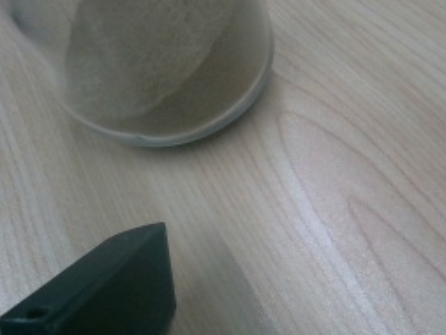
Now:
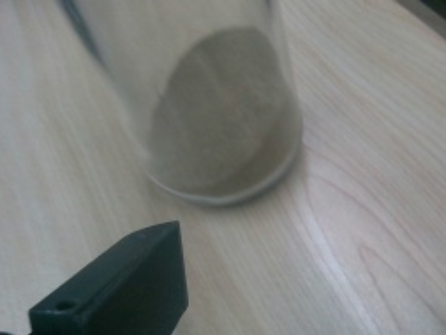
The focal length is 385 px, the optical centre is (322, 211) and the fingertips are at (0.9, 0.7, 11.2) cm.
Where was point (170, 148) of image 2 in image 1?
[91, 70]
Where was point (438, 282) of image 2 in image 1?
out of view
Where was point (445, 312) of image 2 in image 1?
out of view
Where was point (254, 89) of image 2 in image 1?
out of view
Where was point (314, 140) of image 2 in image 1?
[290, 69]
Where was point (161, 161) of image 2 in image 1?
[79, 87]
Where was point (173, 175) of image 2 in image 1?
[94, 105]
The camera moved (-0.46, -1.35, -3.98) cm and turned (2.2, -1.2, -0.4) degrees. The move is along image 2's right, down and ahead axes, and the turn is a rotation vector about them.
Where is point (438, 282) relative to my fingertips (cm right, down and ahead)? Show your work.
In image 1: out of view, so can't triangulate
Depth by eye ≈ 15.1 cm
Right of the camera = (x − centre x) × depth ÷ focal length = (438 − 322) × 15.1 ÷ 385 = 4.5 cm
Down from the camera = (y − centre y) × depth ÷ focal length = (282 − 211) × 15.1 ÷ 385 = 2.8 cm
From the fingertips = (right, down, depth) − fingertips = (4.5, 2.8, 15.1) − (0.9, 0.7, 11.2) = (3.6, 2.1, 3.9) cm
Between the fingers? no
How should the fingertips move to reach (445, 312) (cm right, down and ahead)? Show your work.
In image 1: out of view, so can't triangulate
Depth by eye ≈ 14.5 cm
Right of the camera = (x − centre x) × depth ÷ focal length = (445 − 322) × 14.5 ÷ 385 = 4.6 cm
Down from the camera = (y − centre y) × depth ÷ focal length = (312 − 211) × 14.5 ÷ 385 = 3.8 cm
From the fingertips = (right, down, depth) − fingertips = (4.6, 3.8, 14.5) − (0.9, 0.7, 11.2) = (3.7, 3.1, 3.3) cm
Between the fingers? no
